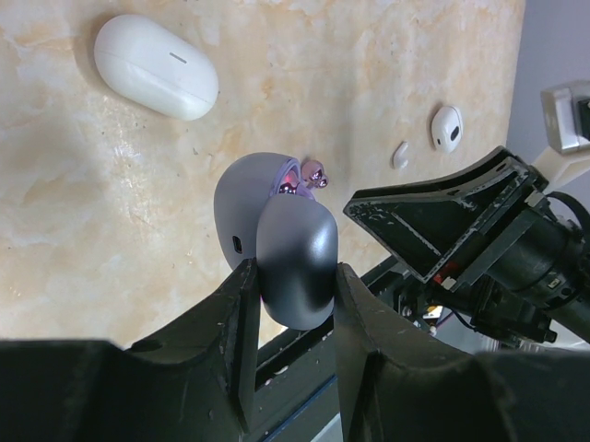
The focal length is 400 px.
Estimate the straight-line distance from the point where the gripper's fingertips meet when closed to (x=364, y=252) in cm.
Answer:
28.7

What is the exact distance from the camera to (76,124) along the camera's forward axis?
0.197 meters

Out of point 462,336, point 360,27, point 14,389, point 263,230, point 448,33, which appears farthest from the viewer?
point 462,336

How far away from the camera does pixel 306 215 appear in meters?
0.123

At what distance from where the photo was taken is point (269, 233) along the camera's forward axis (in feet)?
0.408

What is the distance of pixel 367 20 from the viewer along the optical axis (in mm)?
337

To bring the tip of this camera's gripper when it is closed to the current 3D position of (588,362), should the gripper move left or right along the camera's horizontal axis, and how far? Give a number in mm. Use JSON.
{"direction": "right", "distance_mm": 25}

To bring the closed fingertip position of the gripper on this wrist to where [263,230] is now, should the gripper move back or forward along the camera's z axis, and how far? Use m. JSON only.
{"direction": "back", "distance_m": 0.023}

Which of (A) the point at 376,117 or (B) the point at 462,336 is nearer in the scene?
(A) the point at 376,117

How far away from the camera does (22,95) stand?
0.179 m

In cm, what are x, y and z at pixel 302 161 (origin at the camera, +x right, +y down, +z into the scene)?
(0.6, -4.8, 32.2)

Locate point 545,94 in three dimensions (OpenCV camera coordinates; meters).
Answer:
(0.159, -0.080, 0.250)

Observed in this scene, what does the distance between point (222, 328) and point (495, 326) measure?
465mm

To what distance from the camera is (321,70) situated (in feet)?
1.024

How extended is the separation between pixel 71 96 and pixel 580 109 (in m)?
0.283

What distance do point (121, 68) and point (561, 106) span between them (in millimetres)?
248

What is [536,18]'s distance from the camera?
0.611 m

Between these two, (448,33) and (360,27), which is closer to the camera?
(360,27)

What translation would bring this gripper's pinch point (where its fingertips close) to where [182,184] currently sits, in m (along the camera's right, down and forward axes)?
(-0.071, -0.042, 0.100)

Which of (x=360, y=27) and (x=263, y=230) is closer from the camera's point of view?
(x=263, y=230)

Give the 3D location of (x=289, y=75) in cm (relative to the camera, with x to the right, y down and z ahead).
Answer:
(-0.4, -10.6, 29.0)

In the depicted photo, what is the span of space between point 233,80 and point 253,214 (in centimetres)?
15.0

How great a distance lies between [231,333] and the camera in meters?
0.085

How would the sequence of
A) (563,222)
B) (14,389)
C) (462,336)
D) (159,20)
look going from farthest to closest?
(462,336) > (563,222) > (159,20) > (14,389)

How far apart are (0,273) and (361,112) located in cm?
29.4

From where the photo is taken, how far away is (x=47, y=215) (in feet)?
0.650
